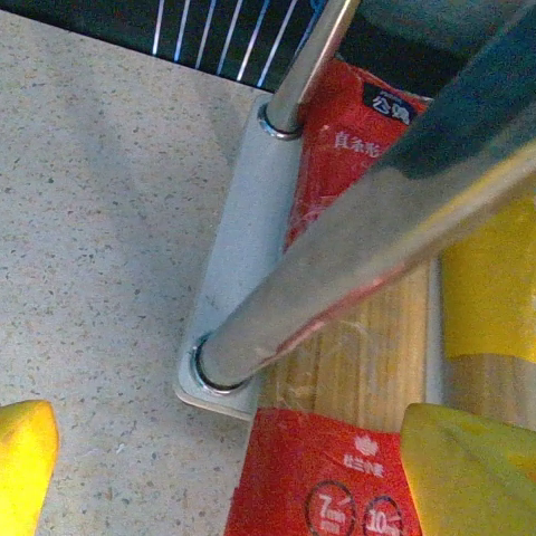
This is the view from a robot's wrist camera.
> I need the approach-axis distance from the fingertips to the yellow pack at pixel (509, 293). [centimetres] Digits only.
13.3
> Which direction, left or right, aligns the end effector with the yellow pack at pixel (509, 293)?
right
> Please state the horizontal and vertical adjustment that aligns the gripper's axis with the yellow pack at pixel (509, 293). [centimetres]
right: 15.0, down: 4.4
